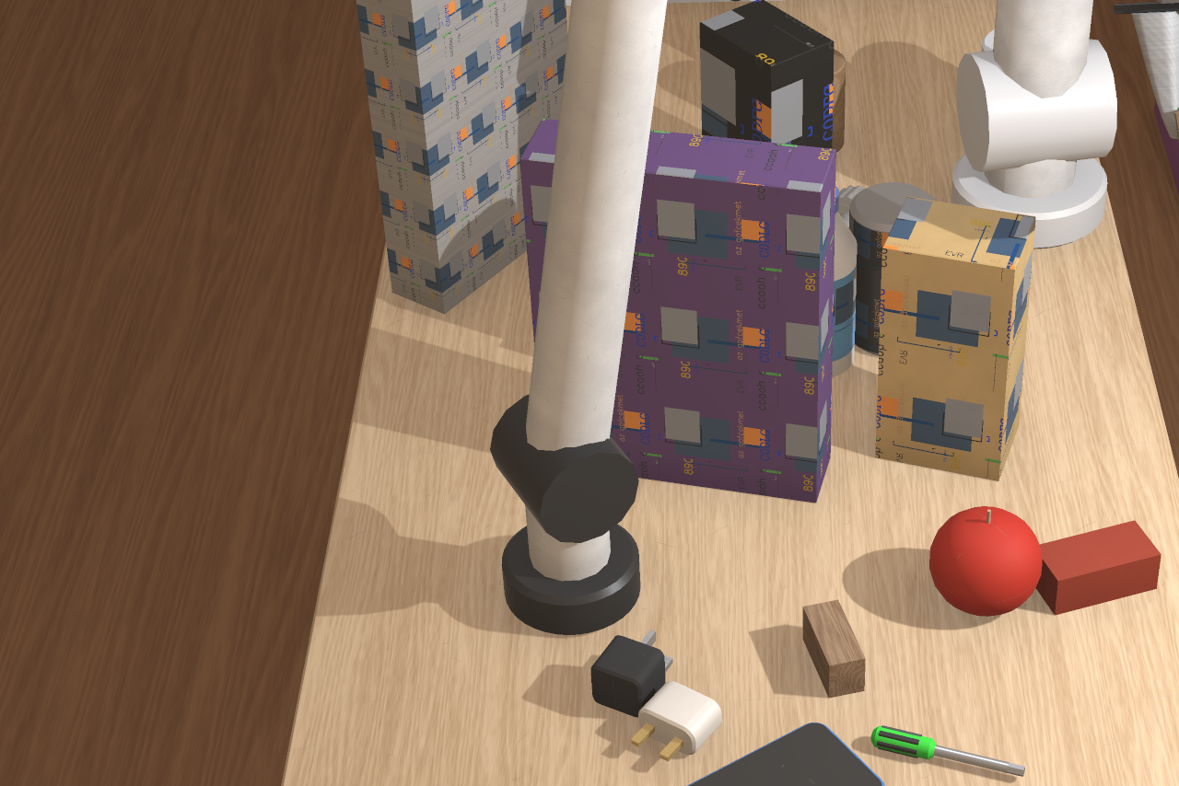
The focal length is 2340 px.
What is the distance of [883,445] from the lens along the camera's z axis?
1696 mm

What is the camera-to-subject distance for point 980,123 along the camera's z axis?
1.867 metres

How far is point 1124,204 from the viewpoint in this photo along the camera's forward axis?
3.326 m

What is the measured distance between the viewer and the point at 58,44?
3.851m

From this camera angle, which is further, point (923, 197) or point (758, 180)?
point (923, 197)

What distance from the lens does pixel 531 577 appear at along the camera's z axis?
1.570 metres

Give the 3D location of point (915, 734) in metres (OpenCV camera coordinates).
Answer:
(0.204, 0.215, 1.468)

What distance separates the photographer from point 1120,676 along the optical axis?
4.982 ft

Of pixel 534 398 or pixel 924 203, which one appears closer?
pixel 534 398

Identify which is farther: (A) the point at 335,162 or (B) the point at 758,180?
(A) the point at 335,162

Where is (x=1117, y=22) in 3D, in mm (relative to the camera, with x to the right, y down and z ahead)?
(844, -592, 3738)

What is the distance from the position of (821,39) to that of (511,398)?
1.280ft

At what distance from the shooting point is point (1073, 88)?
6.057 ft

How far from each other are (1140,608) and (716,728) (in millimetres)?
307

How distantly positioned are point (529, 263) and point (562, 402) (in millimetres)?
161

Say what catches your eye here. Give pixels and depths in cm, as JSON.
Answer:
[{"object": "charger", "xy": [678, 720], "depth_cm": 147.3}]

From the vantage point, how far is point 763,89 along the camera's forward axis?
1869mm

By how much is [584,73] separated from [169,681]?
147.4cm
